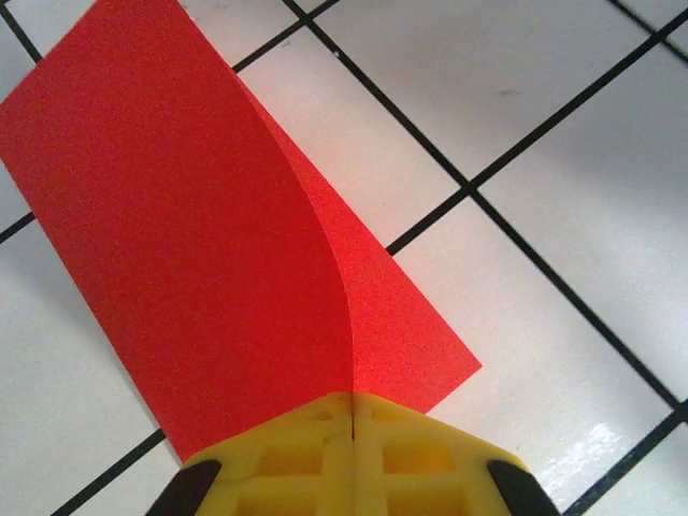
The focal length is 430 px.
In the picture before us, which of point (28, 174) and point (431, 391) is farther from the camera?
point (28, 174)

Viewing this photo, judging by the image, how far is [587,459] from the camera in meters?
0.134

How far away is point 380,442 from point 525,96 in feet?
0.487

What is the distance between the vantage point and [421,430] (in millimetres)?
74

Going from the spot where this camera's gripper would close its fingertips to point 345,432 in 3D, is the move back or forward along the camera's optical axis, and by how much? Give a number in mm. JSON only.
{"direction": "back", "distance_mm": 21}

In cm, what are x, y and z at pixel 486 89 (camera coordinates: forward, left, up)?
(16.6, -5.7, 6.7)

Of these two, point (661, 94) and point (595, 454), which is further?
point (661, 94)

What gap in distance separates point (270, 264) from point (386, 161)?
59mm

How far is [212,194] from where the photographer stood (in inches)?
6.20

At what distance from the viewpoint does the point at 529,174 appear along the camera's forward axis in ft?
0.516

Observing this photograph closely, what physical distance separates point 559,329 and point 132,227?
15.7cm

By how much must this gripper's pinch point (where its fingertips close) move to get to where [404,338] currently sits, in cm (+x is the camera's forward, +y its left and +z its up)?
(5.1, -2.0, 0.8)

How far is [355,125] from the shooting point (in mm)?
166

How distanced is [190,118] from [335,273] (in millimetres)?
84

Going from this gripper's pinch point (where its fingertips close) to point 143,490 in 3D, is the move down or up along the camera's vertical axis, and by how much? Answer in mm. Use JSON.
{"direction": "down", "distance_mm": 43}

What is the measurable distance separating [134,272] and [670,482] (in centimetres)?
19.1

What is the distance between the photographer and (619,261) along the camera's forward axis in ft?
0.485

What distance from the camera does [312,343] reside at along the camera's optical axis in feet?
0.475

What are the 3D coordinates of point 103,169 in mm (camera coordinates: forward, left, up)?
(165, 93, 36)

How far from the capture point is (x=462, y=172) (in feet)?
0.522

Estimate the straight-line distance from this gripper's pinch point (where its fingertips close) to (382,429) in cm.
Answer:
2.1

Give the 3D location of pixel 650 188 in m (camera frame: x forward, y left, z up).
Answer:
(0.153, -0.112, 0.026)

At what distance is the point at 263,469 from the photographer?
2.66 inches

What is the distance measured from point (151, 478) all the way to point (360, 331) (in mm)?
86

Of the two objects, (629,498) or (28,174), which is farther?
(28,174)
